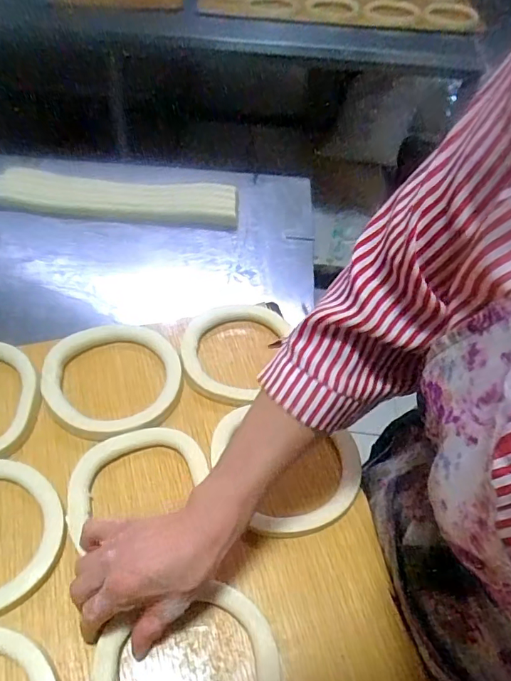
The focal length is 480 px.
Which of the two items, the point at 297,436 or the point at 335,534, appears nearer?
the point at 297,436

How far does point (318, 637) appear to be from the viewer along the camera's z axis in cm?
39.2

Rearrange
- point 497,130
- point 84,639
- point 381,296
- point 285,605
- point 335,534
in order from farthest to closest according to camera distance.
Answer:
1. point 335,534
2. point 285,605
3. point 84,639
4. point 381,296
5. point 497,130

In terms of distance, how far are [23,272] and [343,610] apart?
0.62 meters

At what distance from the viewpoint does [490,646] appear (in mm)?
322

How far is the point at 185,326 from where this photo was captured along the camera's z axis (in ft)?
2.10

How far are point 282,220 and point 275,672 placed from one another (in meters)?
0.65

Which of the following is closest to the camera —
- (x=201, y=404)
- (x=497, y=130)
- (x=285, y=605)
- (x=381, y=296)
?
(x=497, y=130)

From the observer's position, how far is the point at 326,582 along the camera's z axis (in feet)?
1.40

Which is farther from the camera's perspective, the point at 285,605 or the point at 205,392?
the point at 205,392

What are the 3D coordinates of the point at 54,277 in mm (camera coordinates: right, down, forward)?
(-305, -94, 719)

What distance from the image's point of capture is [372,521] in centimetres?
46.3

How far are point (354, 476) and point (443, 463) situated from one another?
0.796ft

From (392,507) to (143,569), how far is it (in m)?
0.22

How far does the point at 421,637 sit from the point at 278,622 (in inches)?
4.53

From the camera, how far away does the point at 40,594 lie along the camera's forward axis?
39.1cm

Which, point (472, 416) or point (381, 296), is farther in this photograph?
point (381, 296)

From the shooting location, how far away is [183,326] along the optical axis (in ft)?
2.10

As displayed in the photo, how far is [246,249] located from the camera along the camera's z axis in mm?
776

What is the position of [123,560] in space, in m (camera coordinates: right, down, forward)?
(-0.098, 0.164, 0.337)

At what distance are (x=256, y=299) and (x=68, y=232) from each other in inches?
12.77

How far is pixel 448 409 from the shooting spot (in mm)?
269

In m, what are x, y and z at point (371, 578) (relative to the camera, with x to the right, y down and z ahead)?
(0.105, 0.218, 0.431)
